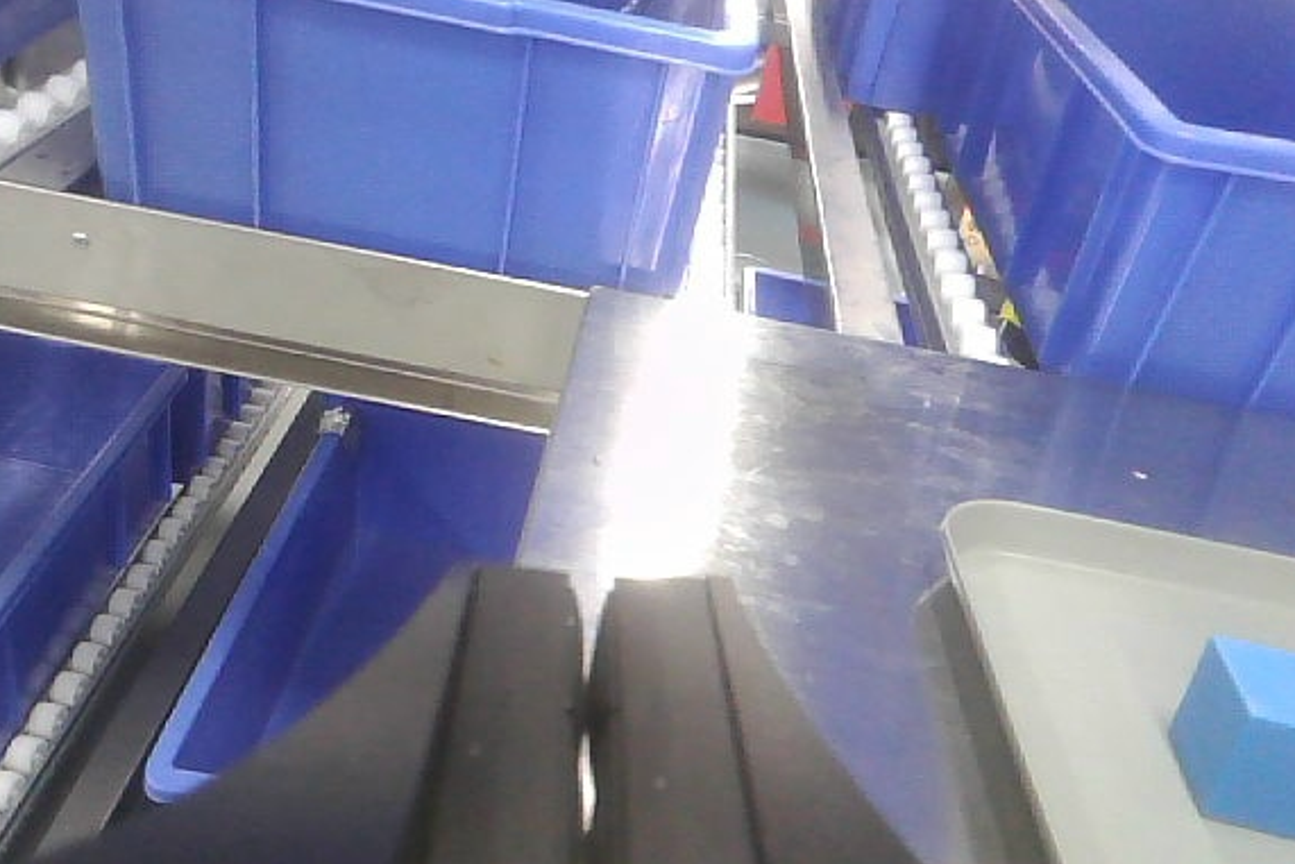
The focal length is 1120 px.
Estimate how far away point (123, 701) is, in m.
1.093
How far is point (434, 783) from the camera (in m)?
0.080
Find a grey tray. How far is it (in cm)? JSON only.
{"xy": [1092, 613], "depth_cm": 37.8}
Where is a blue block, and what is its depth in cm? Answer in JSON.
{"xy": [1248, 720], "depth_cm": 28.3}
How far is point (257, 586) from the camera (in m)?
0.926
